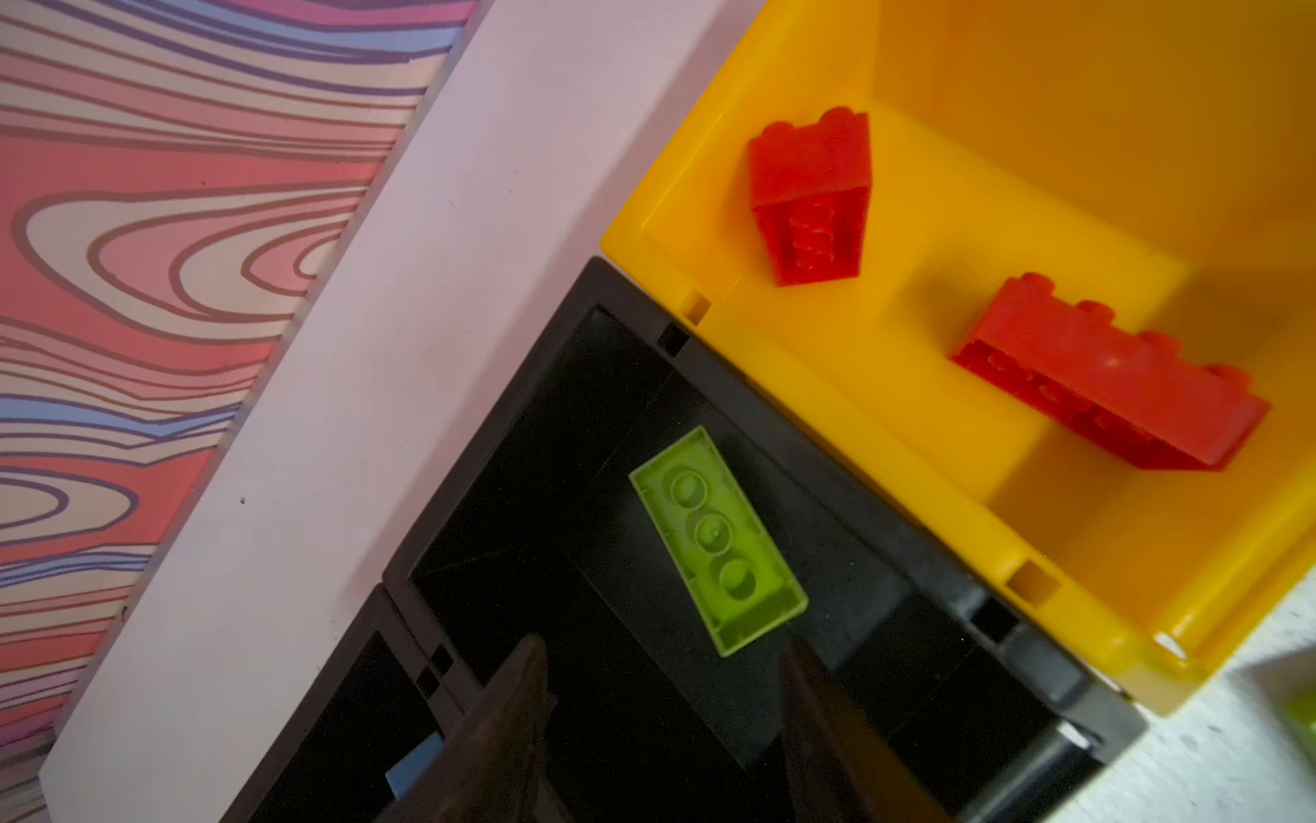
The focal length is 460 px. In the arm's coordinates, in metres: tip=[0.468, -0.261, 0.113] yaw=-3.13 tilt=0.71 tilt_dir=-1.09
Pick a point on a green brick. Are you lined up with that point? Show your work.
Green brick: pixel (718, 537)
Going straight down, the gripper lands at: (730, 595)
Gap right in the picture ≈ -0.003 m
Gap up in the picture ≈ 0.018 m
Picture right, in the arm's axes = (cos(yaw), sin(yaw)) = (cos(-3.13), sin(-3.13)) = (-1.000, -0.012)
Picture up, in the arm's axes = (-sin(yaw), cos(yaw)) = (0.012, -1.000)
Move = gap right × picture right + gap up × picture up = -0.003 × (-1.000, -0.012) + 0.018 × (0.012, -1.000) = (0.003, -0.018) m
Target = tip + move = (0.468, -0.261) + (0.003, -0.018) = (0.471, -0.279) m
Distance to move = √(0.003² + (-0.018)²) = 0.018 m
Lined up (within 0.02 m)? 0.018 < 0.02, so yes
